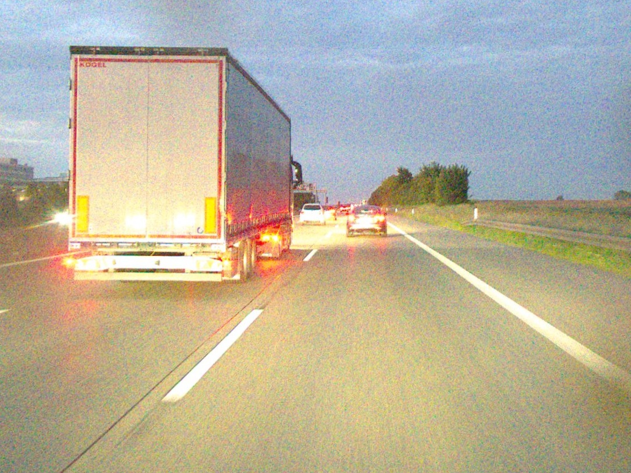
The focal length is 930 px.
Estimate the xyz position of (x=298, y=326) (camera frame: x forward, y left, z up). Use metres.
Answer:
(12.15, 0.22, -1.10)

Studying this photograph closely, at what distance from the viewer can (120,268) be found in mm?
14213

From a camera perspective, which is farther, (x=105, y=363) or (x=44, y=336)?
(x=44, y=336)

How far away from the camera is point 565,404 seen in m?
7.23

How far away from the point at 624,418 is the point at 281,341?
4.77 meters

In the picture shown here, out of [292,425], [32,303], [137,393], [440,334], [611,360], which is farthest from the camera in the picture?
[32,303]

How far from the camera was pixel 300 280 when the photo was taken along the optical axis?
764 inches

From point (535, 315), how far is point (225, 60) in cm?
618

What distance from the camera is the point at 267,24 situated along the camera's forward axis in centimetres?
1398

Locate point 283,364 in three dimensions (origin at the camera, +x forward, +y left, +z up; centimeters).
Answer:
(931, 31, -120)

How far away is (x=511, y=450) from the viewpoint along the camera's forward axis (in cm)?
593

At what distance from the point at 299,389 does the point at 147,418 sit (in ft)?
4.97

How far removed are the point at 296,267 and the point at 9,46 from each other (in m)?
10.7

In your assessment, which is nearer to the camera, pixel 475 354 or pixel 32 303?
pixel 475 354

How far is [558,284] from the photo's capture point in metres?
18.1

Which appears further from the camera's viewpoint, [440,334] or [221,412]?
[440,334]

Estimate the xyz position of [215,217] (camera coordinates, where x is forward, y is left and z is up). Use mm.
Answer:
(14063, 1492, 278)

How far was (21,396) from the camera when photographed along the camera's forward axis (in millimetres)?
7772

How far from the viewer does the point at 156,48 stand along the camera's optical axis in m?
13.9

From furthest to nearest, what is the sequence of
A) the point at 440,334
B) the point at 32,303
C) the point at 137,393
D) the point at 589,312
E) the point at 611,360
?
the point at 32,303
the point at 589,312
the point at 440,334
the point at 611,360
the point at 137,393

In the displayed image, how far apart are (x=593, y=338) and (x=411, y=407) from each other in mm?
4499

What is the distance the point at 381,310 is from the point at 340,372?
17.2ft

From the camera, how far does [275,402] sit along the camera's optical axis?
292 inches
